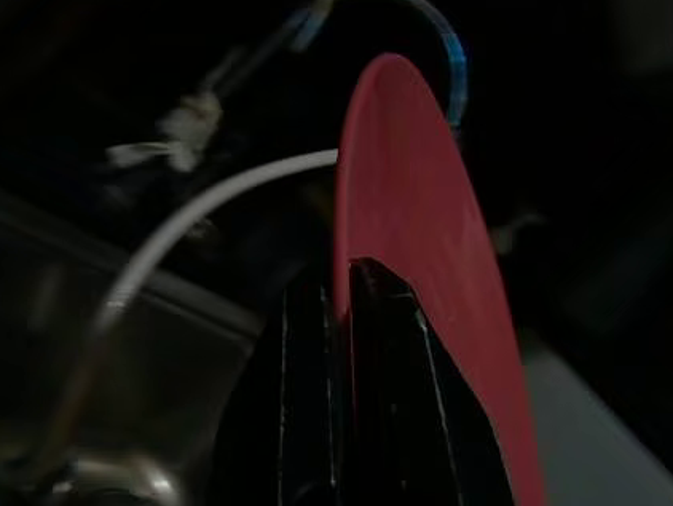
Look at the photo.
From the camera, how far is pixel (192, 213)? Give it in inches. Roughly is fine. Approximately 15 inches.
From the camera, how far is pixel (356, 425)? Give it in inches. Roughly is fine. Approximately 3 inches.
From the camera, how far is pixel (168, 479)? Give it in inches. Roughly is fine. Approximately 24 inches.
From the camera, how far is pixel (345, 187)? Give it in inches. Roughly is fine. Approximately 5 inches.
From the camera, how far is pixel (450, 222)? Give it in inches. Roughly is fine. Approximately 9 inches.
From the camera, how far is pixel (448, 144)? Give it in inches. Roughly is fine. Approximately 8 inches.
